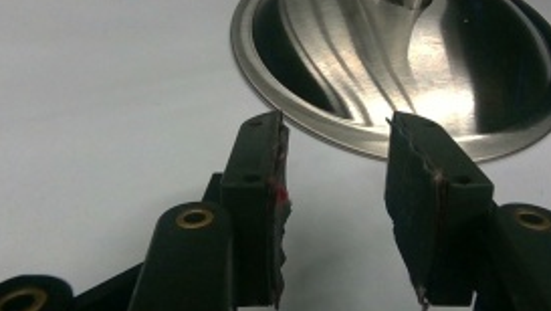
the spot at pixel (459, 49) vs the spot at pixel (148, 225), which is further away
Looks like the spot at pixel (459, 49).
the spot at pixel (1, 47) vs the spot at pixel (73, 301), which is further away
Looks like the spot at pixel (1, 47).
the spot at pixel (263, 164) vs the spot at pixel (497, 142), which is further away
Looks like the spot at pixel (497, 142).
Now find how far the spot at pixel (73, 301) is from the spot at pixel (497, 142). No need to be exact.
About 14 centimetres, straight-line.
Along the viewing direction, how far away is the spot at pixel (109, 295)? No need to be exact.
It's roughly 7 centimetres from the lens.
